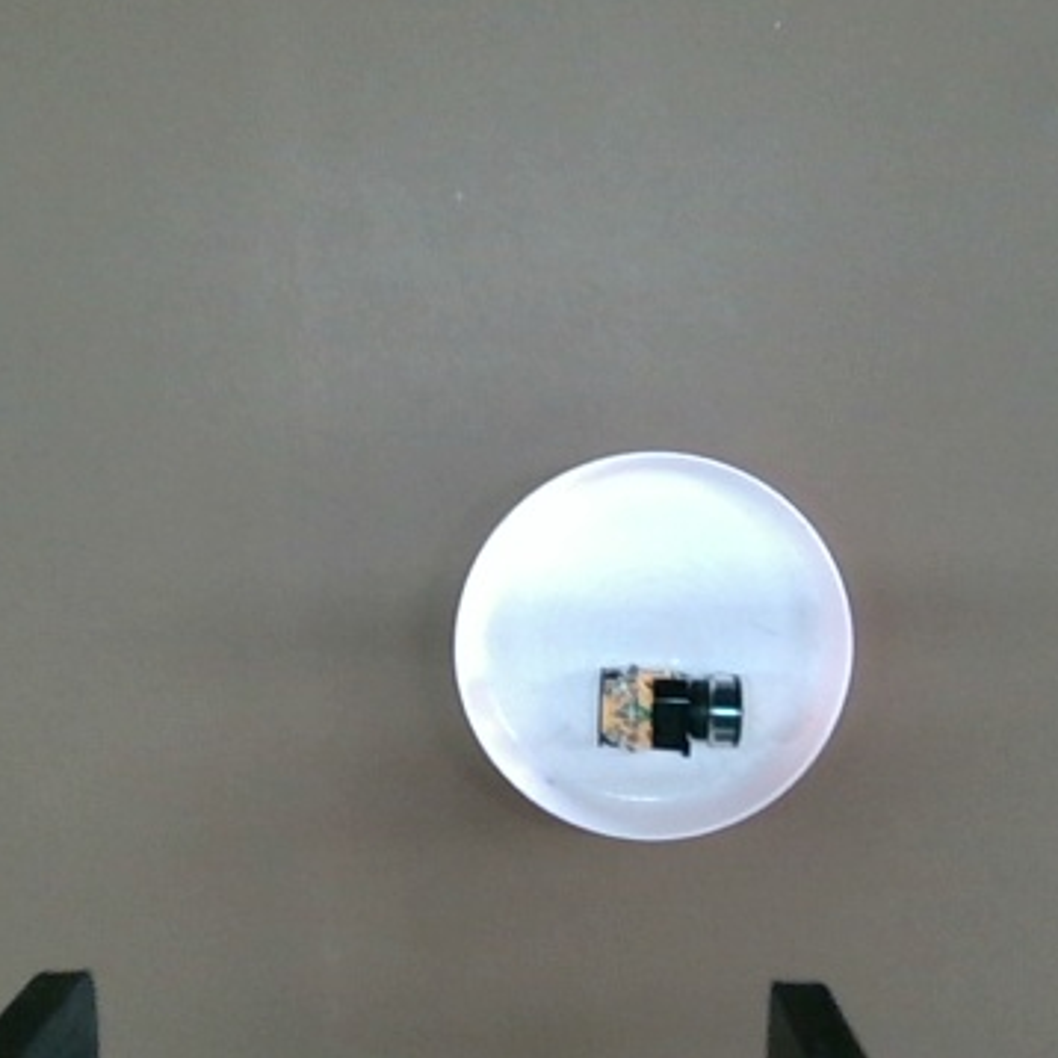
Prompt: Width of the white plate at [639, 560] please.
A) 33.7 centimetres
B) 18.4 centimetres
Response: B) 18.4 centimetres

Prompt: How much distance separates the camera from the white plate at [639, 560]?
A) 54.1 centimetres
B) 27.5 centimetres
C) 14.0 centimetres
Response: A) 54.1 centimetres

